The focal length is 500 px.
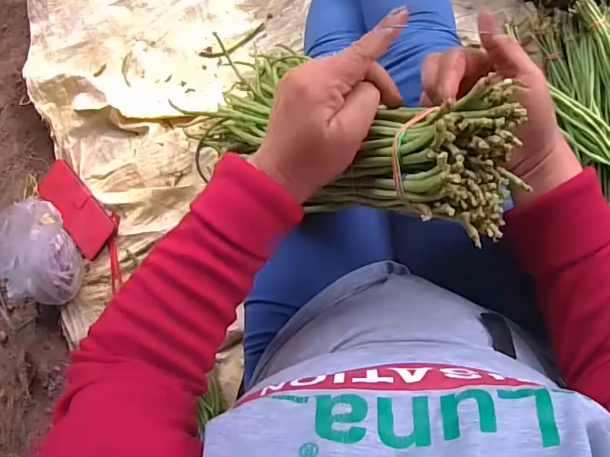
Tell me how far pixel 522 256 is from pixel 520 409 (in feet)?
0.571

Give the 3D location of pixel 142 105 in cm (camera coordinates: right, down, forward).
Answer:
(-28.1, -19.8, 79.6)

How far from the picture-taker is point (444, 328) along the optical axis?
1.323 ft

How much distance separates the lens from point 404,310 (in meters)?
0.423

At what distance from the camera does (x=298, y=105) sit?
335mm

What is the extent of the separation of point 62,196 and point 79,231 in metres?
0.071

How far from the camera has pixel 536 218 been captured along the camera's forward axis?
377 millimetres

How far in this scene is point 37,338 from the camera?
0.846 metres

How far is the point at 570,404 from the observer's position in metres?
0.258

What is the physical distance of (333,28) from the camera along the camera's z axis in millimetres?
595

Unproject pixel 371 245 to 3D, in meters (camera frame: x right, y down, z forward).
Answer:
(0.070, 0.018, 0.525)

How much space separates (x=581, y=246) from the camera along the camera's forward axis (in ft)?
1.171

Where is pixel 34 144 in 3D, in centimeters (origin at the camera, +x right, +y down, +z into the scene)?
(-52.2, -14.2, 83.9)

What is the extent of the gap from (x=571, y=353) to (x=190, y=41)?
72.9 cm

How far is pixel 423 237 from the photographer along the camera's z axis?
507mm
